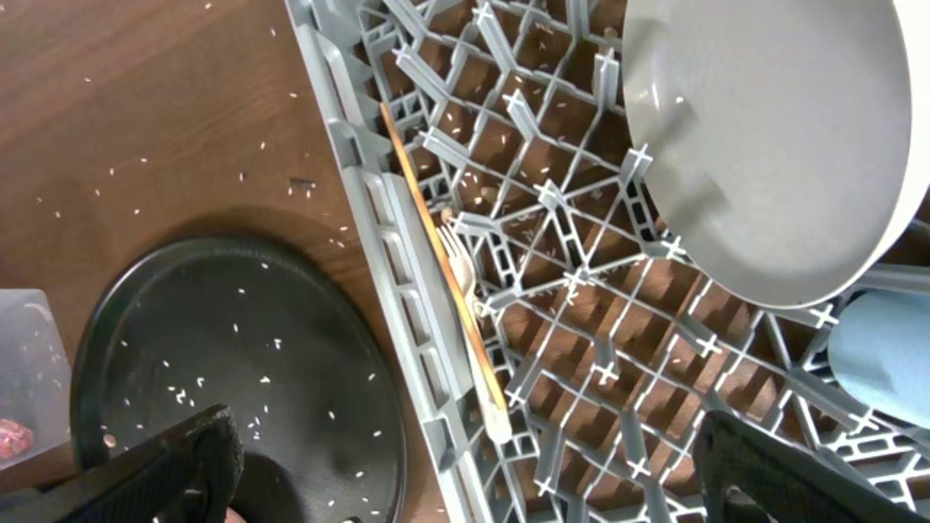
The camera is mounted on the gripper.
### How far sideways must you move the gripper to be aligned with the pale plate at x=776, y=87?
0.136 metres right

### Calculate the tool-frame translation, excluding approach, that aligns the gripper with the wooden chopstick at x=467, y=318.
0.003 metres right, 0.104 metres down

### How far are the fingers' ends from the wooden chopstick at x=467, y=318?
0.238 metres

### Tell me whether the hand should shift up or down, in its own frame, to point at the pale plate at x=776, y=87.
Up

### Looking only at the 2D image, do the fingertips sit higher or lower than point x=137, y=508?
Higher

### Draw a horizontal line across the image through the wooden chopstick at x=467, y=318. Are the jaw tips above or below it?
Below

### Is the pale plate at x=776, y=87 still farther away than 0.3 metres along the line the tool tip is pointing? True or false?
False

